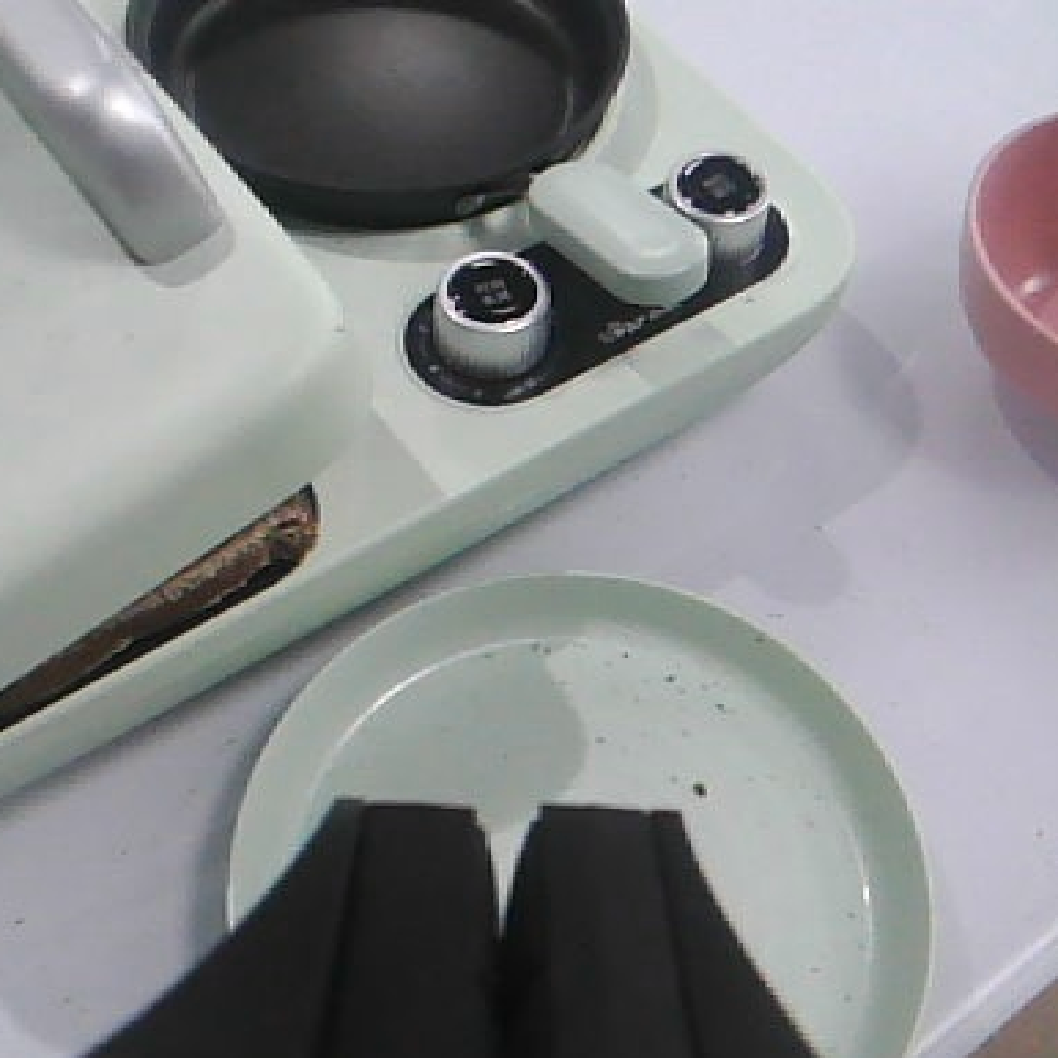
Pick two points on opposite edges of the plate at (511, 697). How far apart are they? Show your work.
True size ≈ 18.0 cm
Edge pixels: (291, 706), (927, 897)
Size in the image = √((927 - 291)² + (897 - 706)²) = 664 px
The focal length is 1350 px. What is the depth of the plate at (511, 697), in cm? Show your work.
Distance from the camera = focal length × true size / size in the image = 1350 × 18.0 / 664 = 36.6 cm
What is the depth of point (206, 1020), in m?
0.080
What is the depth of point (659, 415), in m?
0.410
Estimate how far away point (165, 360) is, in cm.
30.7
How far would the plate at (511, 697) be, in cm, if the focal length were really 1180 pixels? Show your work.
Distance from the camera = focal length × true size / size in the image = 1180 × 18.0 / 664 = 32.0 cm
